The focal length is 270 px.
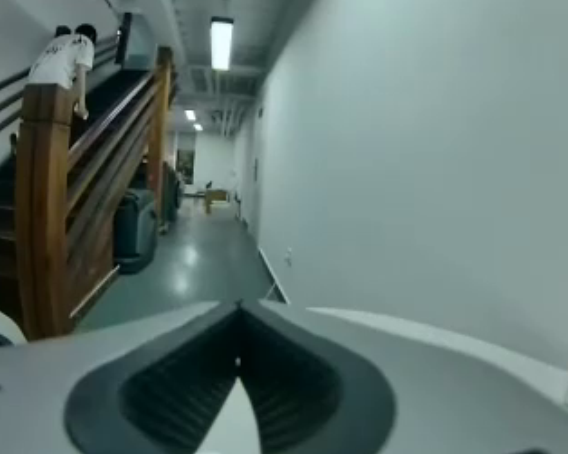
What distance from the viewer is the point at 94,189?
1.447 meters

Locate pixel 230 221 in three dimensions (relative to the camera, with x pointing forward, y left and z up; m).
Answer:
(4.533, 0.889, 0.076)

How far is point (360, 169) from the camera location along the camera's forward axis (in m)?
1.044

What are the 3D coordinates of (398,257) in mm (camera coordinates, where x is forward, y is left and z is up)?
(826, -347, -100)

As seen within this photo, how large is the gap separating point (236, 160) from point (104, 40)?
9.928 feet

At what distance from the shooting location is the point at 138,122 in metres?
2.080

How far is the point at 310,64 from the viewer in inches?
61.80

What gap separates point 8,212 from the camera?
4.720 feet

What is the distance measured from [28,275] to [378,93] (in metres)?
1.591

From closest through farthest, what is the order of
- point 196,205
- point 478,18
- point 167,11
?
point 478,18
point 167,11
point 196,205

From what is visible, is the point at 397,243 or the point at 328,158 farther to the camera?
the point at 328,158

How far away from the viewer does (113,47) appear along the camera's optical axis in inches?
129.39

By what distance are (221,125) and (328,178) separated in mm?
3344

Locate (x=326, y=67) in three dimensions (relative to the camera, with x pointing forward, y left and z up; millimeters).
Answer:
(1323, -257, 855)

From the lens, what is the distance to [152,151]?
2.663 m

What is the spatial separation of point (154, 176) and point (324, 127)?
213.4 centimetres

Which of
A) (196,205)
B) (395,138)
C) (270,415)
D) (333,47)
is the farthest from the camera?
(196,205)

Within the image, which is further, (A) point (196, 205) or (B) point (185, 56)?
(A) point (196, 205)

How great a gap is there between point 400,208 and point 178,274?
7.078ft

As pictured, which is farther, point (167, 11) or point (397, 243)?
point (167, 11)

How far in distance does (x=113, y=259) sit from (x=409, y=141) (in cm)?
234.9

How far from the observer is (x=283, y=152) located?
2.314 meters

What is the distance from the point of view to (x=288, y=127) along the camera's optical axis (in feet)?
7.008
